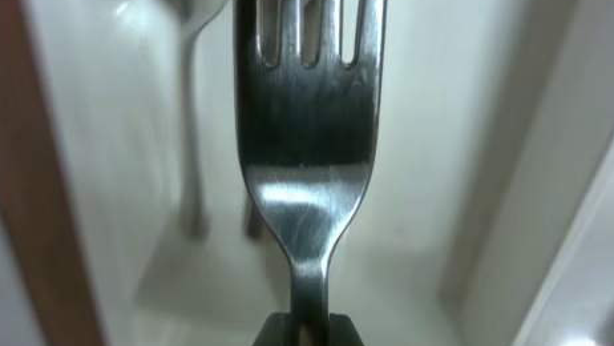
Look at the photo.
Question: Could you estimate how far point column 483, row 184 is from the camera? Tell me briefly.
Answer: Approximately 21.5 cm.

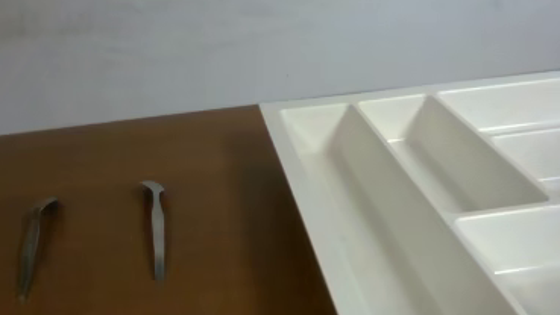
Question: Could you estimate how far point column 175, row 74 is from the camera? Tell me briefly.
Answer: Approximately 59.5 cm.

